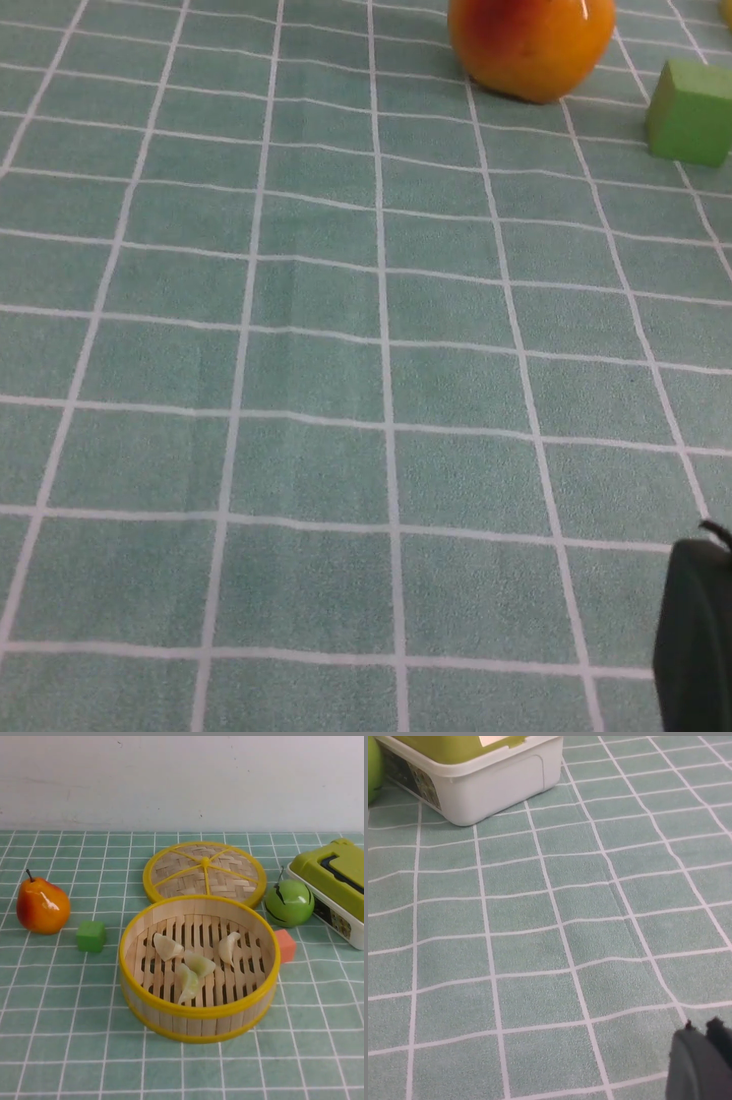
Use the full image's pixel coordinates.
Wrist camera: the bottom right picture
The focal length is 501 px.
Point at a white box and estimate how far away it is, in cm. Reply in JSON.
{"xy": [483, 784], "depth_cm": 40.8}
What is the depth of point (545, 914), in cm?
33.7
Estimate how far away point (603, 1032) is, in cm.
26.4
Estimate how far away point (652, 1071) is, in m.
0.244
